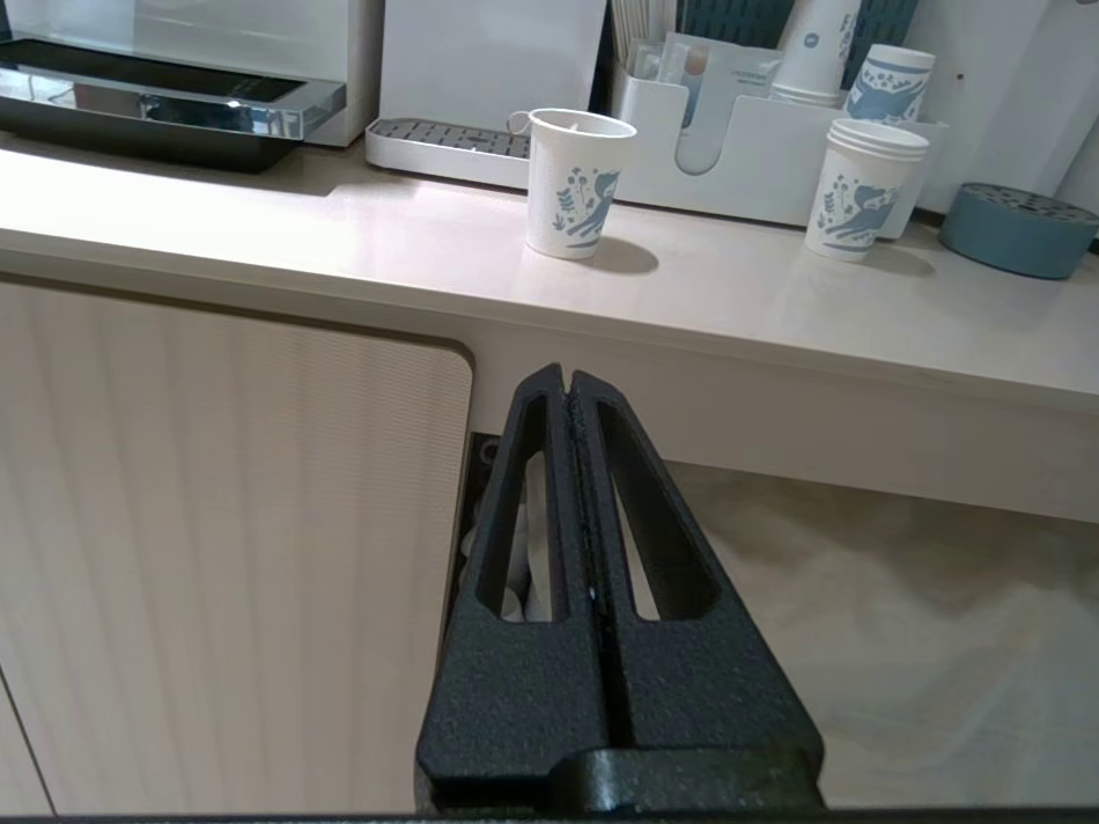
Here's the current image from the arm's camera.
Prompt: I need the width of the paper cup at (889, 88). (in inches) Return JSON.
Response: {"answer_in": 2.2}

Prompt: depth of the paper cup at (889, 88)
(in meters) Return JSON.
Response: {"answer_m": 0.630}

